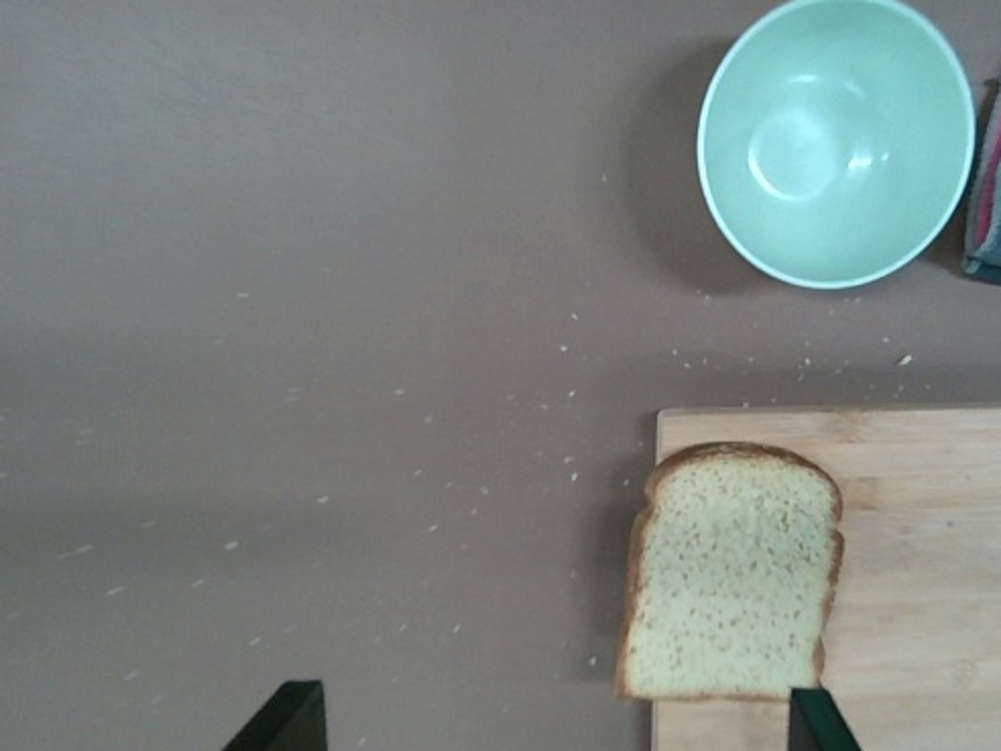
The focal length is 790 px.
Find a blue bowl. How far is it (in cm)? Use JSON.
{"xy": [839, 125], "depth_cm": 36.6}
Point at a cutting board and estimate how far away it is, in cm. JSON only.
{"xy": [943, 638], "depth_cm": 44.3}
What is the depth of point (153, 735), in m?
0.438
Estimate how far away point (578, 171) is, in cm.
37.8
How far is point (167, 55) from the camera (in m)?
0.352
